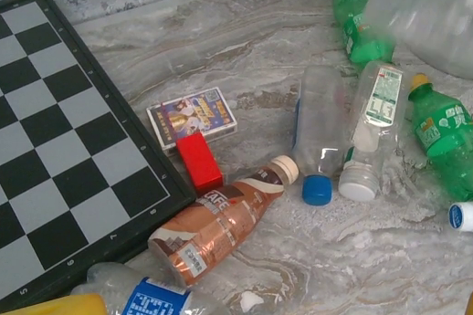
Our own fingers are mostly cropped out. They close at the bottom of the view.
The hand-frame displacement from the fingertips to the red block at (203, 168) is 0.082 m left, 0.077 m down and 0.267 m forward.
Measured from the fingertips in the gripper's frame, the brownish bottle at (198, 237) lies 0.072 m left, 0.105 m down and 0.183 m forward.
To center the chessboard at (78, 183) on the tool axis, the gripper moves 0.194 m left and 0.077 m down.
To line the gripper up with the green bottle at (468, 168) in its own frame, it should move 0.197 m right and 0.082 m down.
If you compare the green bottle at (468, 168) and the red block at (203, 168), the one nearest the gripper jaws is the red block.
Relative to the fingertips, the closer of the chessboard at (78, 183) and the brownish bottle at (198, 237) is the brownish bottle.
